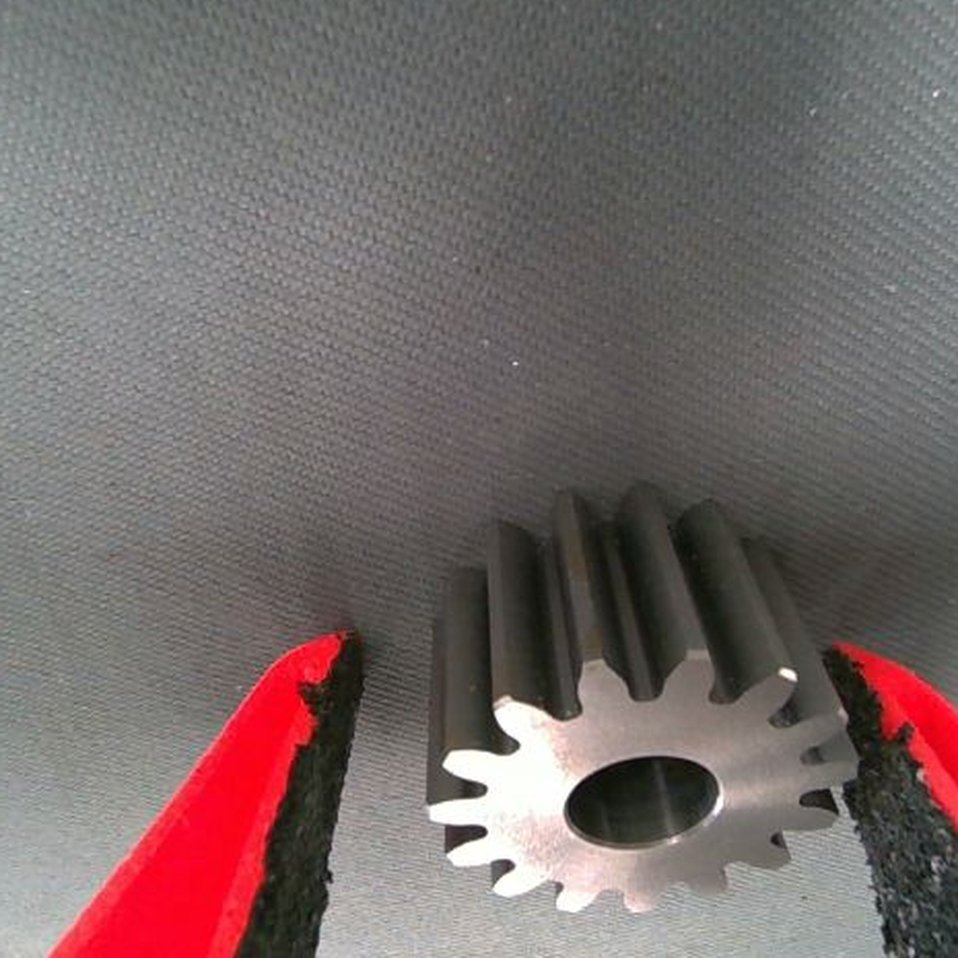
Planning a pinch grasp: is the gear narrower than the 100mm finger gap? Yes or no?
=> Yes.
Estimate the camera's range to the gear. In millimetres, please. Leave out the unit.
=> 71
